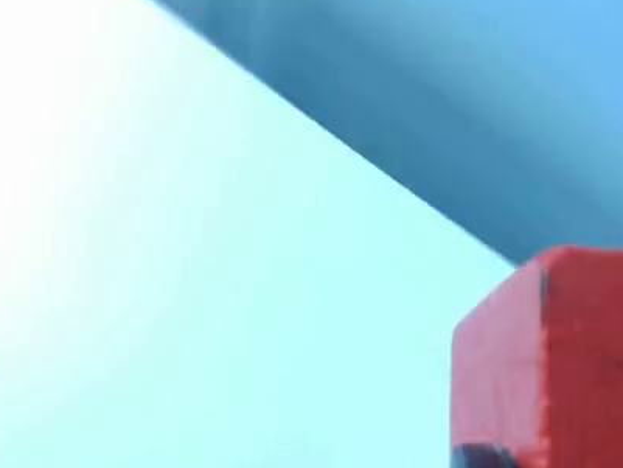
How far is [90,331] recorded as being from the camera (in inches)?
15.19

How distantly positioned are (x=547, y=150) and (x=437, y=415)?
0.503 feet

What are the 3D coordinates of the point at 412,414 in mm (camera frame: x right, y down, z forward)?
(43, 77, 402)

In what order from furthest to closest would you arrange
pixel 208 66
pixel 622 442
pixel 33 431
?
pixel 208 66 → pixel 33 431 → pixel 622 442

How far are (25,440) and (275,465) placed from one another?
0.096 m

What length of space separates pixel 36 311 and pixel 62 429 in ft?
0.161

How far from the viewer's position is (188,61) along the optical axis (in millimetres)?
444

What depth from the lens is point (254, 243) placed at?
0.418 m

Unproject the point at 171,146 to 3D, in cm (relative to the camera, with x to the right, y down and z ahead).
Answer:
(-6.2, -3.9, 42.6)

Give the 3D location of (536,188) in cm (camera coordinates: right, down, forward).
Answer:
(11.6, -2.3, 48.4)

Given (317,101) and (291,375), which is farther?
(317,101)

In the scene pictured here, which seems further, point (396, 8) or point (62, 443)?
point (396, 8)

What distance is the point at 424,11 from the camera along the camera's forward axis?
47.6cm

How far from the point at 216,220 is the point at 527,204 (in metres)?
0.170

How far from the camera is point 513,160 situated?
1.585ft

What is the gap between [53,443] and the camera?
0.366 meters

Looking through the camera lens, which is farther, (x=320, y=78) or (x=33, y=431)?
(x=320, y=78)

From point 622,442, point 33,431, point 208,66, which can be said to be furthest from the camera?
point 208,66

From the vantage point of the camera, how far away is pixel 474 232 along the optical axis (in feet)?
1.664

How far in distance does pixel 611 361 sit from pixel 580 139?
38.2cm

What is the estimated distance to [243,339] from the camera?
39.9 centimetres

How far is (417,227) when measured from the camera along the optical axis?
0.441m

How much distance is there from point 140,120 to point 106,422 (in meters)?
0.135
